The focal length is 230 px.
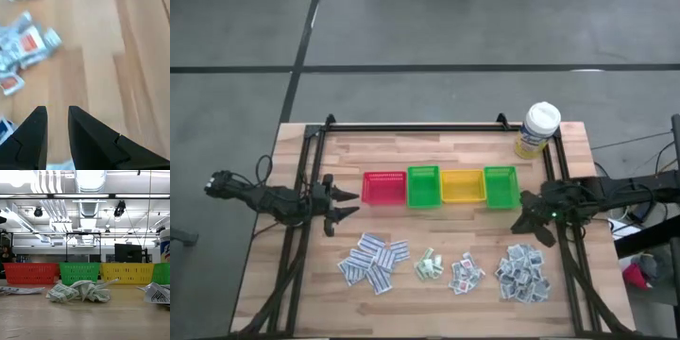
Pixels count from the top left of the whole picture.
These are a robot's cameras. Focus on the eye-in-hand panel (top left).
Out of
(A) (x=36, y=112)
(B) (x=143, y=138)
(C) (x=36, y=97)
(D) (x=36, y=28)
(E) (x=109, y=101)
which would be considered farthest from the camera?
(D) (x=36, y=28)

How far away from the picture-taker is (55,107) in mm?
247

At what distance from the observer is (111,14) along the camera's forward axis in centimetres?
26.5

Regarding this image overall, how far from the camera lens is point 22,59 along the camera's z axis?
26.8 cm

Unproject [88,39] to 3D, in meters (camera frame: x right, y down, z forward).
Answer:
(0.003, -0.051, 0.263)

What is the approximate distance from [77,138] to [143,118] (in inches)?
5.45

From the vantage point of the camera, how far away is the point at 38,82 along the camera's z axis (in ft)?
0.87

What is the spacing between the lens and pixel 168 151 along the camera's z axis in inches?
8.00

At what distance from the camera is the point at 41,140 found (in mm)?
71

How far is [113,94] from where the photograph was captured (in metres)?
0.23

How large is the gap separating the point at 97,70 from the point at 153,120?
72 millimetres

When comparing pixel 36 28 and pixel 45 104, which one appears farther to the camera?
pixel 36 28

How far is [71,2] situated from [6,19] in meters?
0.10

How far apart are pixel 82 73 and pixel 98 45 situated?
0.04 meters

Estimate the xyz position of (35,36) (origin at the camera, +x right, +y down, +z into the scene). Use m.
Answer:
(-0.061, -0.060, 0.274)

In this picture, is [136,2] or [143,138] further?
[136,2]

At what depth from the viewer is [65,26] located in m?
0.28
